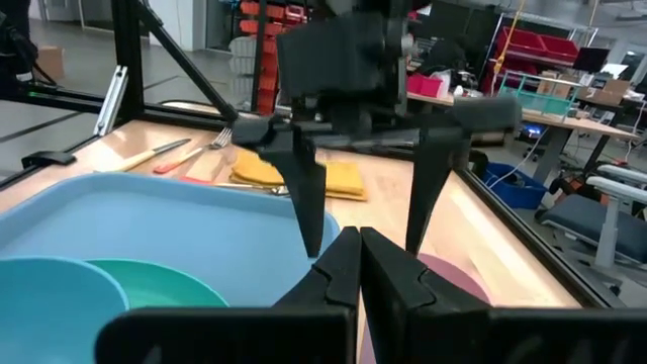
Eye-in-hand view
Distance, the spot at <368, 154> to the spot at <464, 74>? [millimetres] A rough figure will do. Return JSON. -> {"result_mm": 2620}
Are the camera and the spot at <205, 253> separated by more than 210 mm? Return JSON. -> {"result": true}
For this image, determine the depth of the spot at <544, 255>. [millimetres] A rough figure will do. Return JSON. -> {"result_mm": 478}
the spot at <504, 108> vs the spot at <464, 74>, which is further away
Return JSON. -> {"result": "spot at <464, 74>"}
